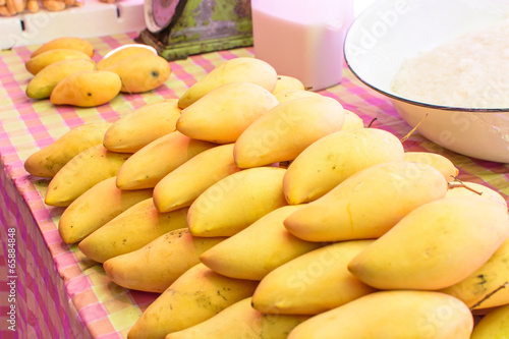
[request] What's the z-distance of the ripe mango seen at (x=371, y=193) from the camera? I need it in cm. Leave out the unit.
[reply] 79.9
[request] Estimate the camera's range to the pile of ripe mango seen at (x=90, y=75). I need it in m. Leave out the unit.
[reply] 1.502
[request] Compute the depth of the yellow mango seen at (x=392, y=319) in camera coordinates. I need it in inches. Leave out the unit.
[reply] 28.6
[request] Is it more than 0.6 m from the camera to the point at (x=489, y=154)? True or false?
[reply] true
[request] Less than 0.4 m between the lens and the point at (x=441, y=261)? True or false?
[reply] false
